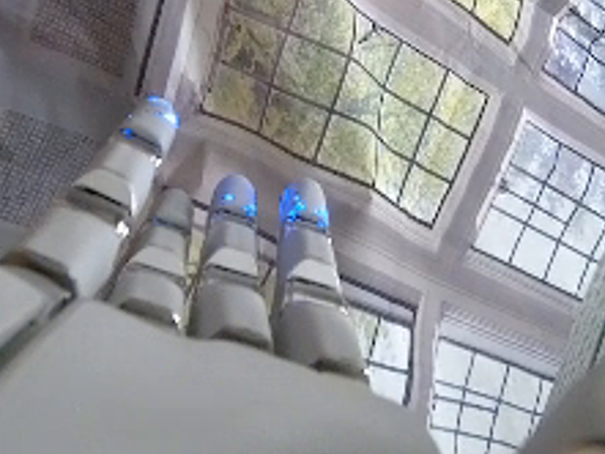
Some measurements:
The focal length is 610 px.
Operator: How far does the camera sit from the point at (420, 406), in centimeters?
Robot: 75.3cm.
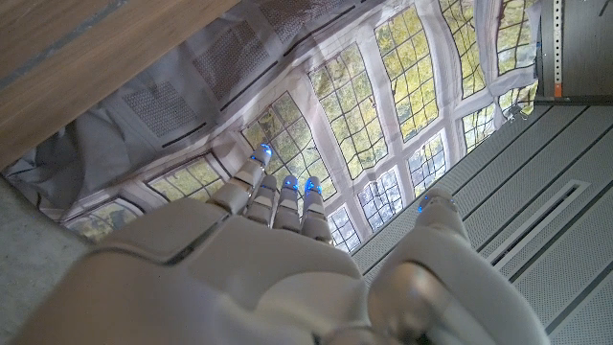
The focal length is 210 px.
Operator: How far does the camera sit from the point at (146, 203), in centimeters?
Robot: 54.9cm.
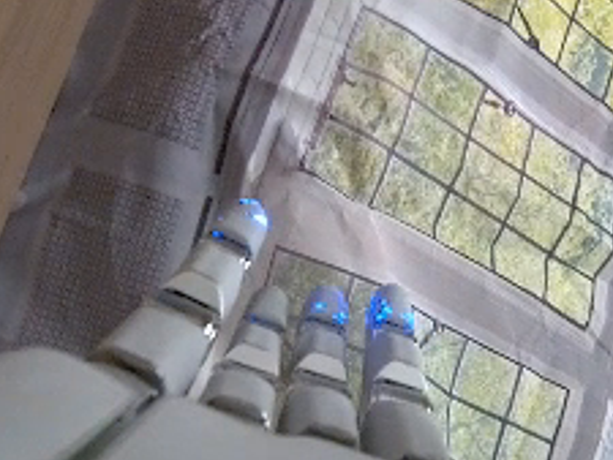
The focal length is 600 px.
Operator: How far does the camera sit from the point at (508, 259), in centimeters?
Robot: 57.8cm.
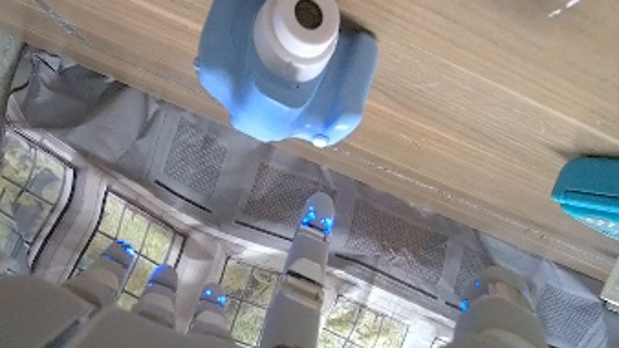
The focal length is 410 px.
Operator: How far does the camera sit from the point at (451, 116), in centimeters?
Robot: 28.4cm.
